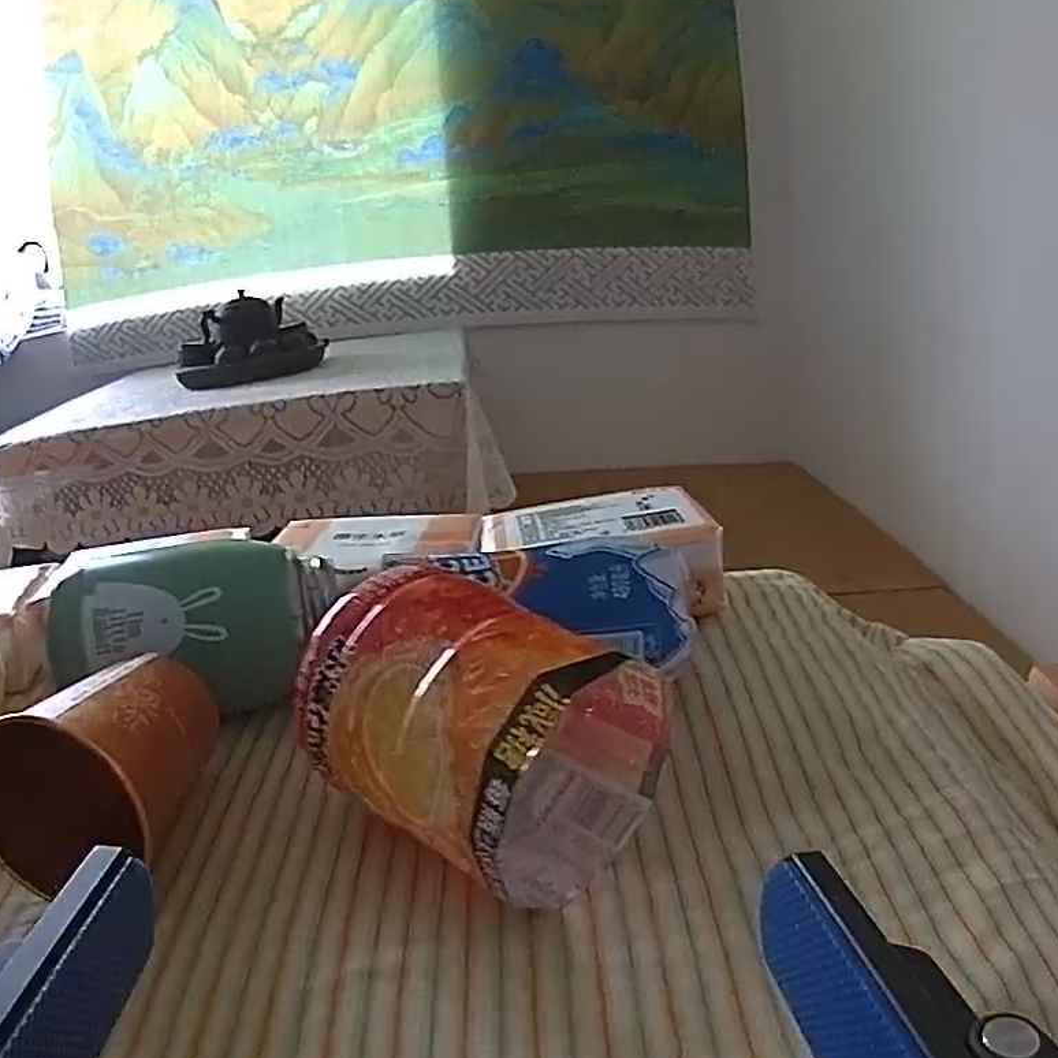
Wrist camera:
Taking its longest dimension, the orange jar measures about 12.3cm.
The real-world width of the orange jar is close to 7.5cm.
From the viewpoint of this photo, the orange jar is 22.1cm away.
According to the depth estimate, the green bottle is 33.4cm from the camera.
